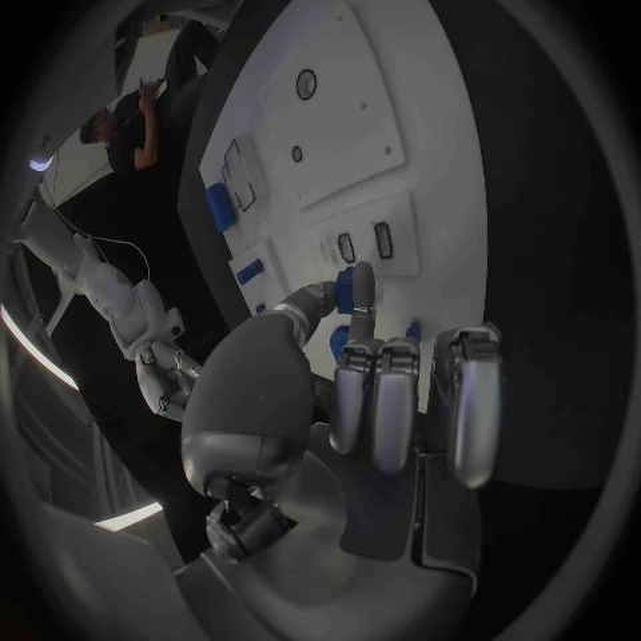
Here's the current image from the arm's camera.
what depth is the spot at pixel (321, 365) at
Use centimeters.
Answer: 31.7 cm
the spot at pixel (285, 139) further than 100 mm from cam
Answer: Yes
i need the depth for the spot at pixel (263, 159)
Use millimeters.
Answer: 170 mm
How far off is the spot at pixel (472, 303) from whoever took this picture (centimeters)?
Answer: 11.4 cm
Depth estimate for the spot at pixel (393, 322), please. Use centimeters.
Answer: 17.6 cm
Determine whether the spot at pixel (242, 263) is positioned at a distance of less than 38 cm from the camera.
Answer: Yes
